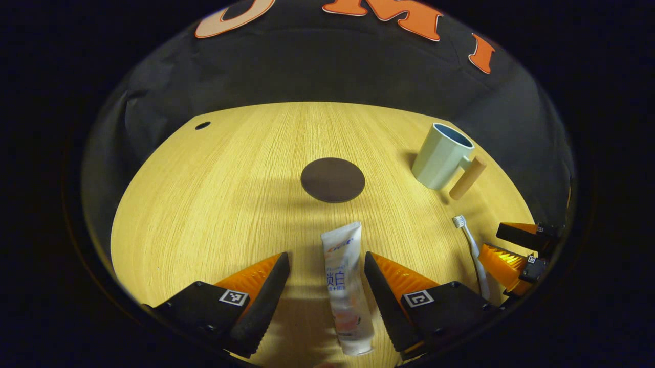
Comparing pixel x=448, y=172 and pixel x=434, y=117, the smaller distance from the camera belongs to pixel x=448, y=172.
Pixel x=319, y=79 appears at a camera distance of 40.5 centimeters.
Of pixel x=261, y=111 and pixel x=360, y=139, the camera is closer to pixel x=360, y=139.
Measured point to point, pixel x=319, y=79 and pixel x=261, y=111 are 21.8 centimeters apart.
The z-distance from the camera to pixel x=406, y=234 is 15.7 centimeters.
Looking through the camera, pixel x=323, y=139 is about 27.2 centimeters away.
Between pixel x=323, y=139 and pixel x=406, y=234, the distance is 21.3 centimeters.
